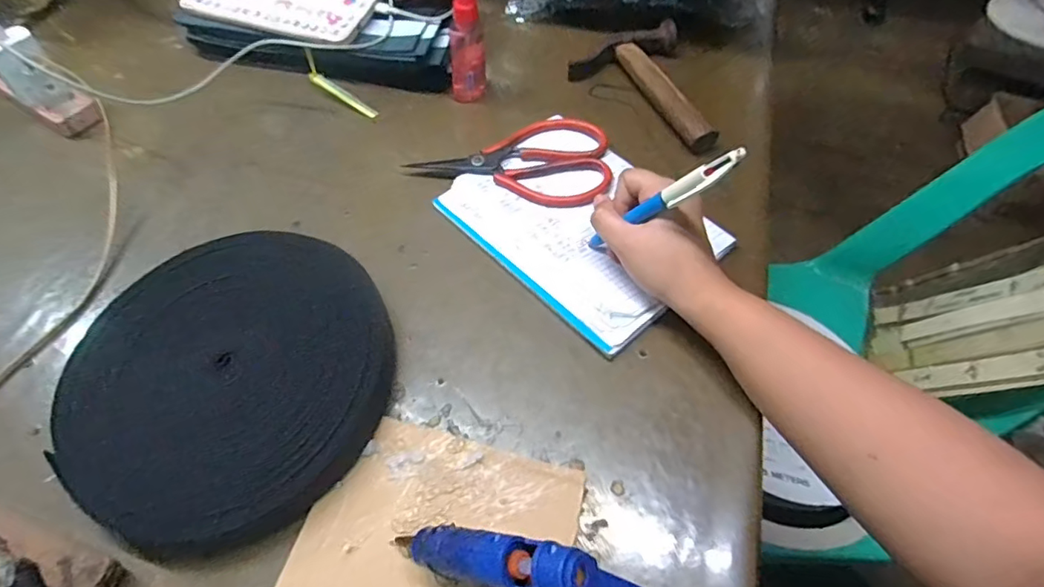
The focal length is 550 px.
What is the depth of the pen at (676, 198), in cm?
37.0
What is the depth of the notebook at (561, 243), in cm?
44.7
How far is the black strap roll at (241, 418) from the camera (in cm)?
38.3
